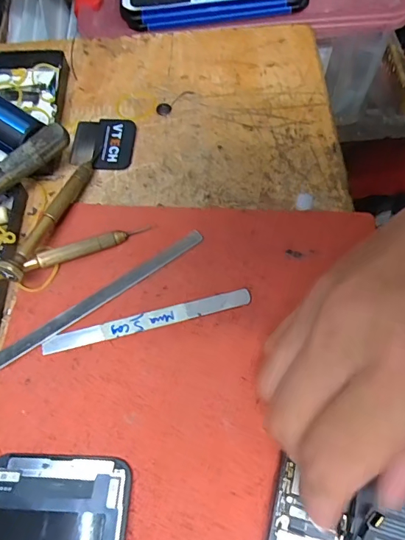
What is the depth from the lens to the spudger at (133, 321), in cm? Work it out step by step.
Opposite edges: (42, 347), (251, 295)
True size parallel to the image plane ≈ 11.6 cm
Apparent size = sqrt((251 - 42)^2 + (347 - 295)^2) = 215 px
Focal length ≈ 420 px
Depth = focal length * true size / apparent size = 420 * 11.6 / 215 = 22.7 cm
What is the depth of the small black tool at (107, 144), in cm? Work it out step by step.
Opposite edges: (72, 144), (134, 144)
True size parallel to the image plane ≈ 4.2 cm
Apparent size = 134 - 72 = 62 px
Depth = focal length * true size / apparent size = 420 * 4.2 / 62 = 28.5 cm
